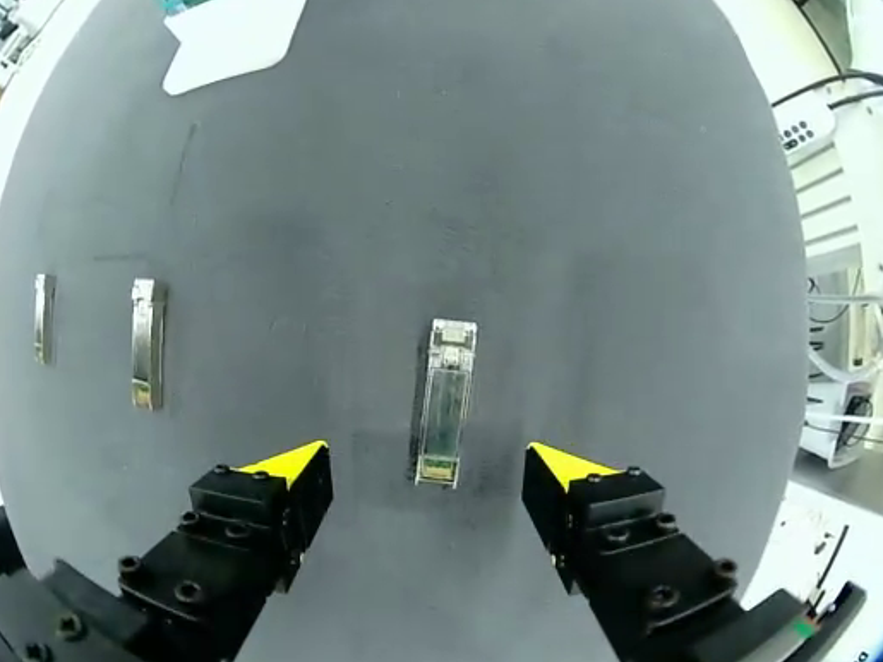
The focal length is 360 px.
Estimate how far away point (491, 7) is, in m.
0.136
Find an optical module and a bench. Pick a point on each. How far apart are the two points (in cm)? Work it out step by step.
Optical module: at (446, 386), depth ≈ 12.2 cm
Bench: at (606, 206), depth ≈ 12.7 cm
Difference across the image ≈ 9.2 cm
Depth difference = 12.7 - 12.2 = 0.5 cm
Straight-line distance = √(difference across the image² + depth difference²) = √(9.2² + 0.5²) = 9.2 cm
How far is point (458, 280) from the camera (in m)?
0.126
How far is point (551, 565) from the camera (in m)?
0.116
